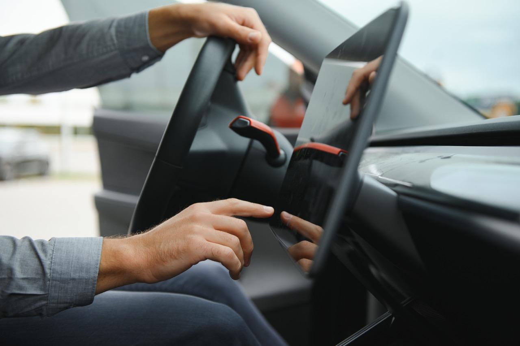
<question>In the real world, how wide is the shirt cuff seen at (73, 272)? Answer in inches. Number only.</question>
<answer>2.3</answer>
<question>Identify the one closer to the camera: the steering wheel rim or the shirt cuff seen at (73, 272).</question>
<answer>shirt cuff</answer>
